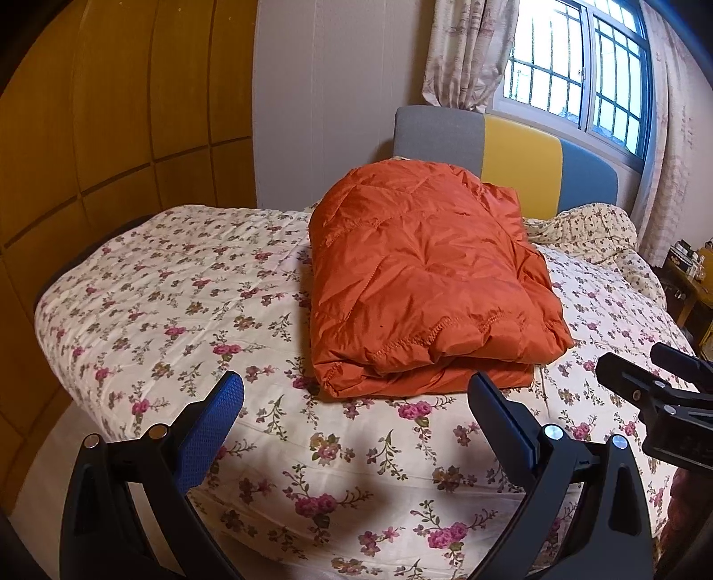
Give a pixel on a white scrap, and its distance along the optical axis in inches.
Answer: No white scrap in view, so I can't say.
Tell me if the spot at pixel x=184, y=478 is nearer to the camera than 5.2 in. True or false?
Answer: True.
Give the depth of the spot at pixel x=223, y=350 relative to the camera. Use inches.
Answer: 10.6 in.
